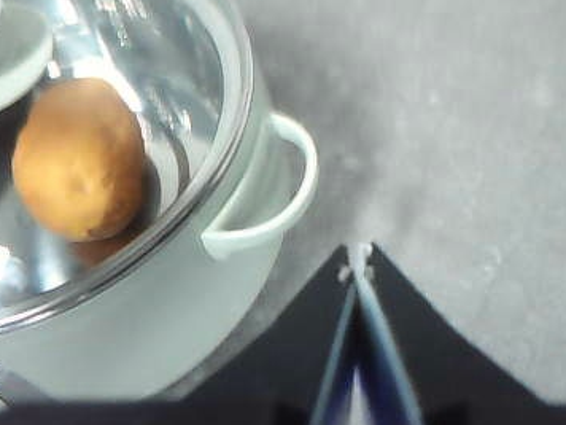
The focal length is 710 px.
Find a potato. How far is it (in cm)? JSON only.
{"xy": [78, 155], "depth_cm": 36.5}
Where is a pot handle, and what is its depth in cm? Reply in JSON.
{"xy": [220, 242], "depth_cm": 31.4}
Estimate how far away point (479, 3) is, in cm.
55.2
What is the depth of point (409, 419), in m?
0.080
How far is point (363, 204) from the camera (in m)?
0.455
